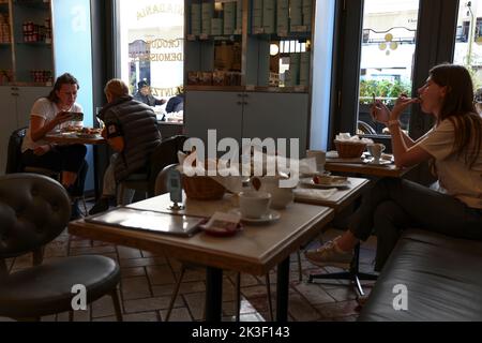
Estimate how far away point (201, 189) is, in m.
1.572
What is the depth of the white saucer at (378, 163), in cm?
250.2
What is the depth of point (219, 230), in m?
1.196
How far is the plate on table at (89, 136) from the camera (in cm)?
351.6
